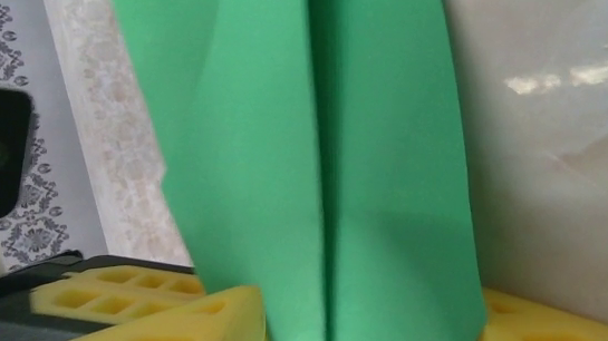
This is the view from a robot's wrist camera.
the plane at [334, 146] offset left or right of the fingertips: 0.5 centimetres left
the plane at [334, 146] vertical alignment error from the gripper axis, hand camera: 3.1 centimetres up
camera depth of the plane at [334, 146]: 9.2 centimetres
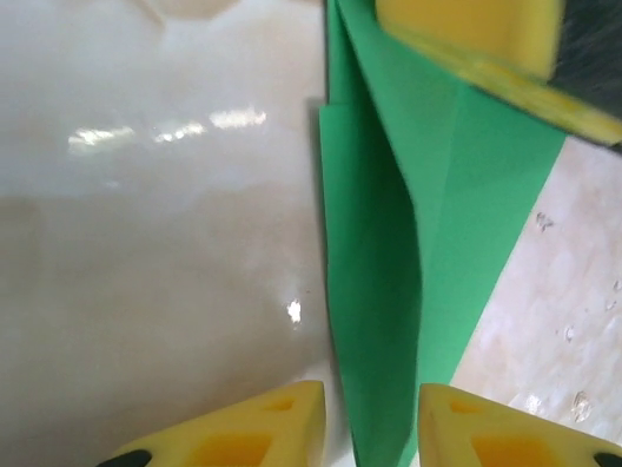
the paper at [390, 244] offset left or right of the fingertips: 0.4 centimetres right
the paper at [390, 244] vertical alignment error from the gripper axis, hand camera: 2.2 centimetres up
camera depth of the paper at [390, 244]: 10.9 centimetres
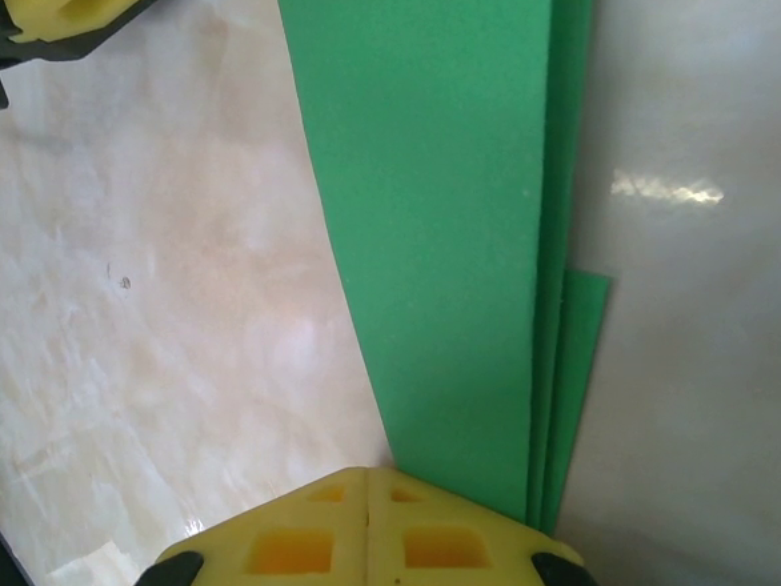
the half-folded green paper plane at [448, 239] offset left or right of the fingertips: 1.0 centimetres right
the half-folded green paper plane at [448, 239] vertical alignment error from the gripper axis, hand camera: 4.8 centimetres up
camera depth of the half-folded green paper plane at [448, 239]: 7.2 centimetres
